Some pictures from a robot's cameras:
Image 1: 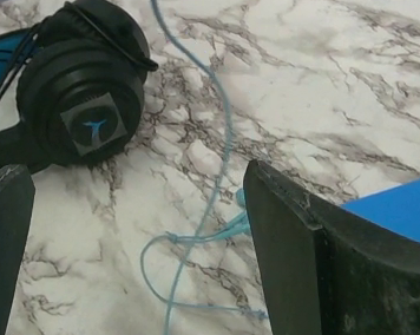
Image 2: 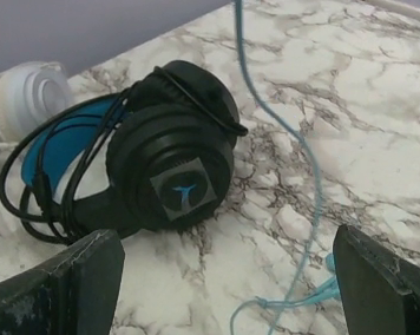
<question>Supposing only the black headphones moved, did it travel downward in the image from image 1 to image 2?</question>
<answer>yes</answer>
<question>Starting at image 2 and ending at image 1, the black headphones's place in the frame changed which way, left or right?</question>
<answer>left</answer>
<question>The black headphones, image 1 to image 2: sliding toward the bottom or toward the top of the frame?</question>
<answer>toward the bottom</answer>
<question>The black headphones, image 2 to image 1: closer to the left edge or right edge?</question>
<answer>left edge</answer>
